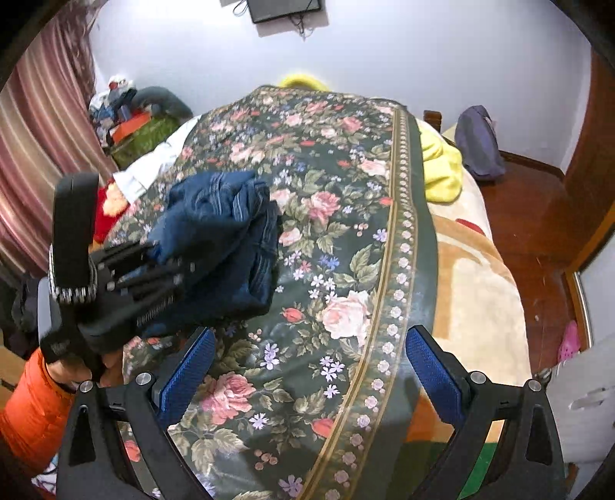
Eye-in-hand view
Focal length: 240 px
Q: How much distance separates the camera from pixel [347, 302] in centimeters?
A: 25.2 centimetres
Q: Along the viewing direction, how far away is pixel [425, 248] in centimeters?
A: 24.8 centimetres
Q: Depth of pixel [447, 252] from the viewer in centimeters?
A: 24.2 centimetres
Q: What is the distance between the camera and pixel [503, 284] in centimeters?
A: 22.4 centimetres
Q: Estimate the distance between the camera and pixel [497, 172]. [centimeters]
A: 98.9 centimetres
Q: whats closer to the camera pixel [203, 251] or pixel [175, 275]
A: Pixel [175, 275]
Q: Estimate, in the real 3D scene, the distance from pixel [503, 284] to pixel [447, 252]. [centimeters]
A: 9.5 centimetres
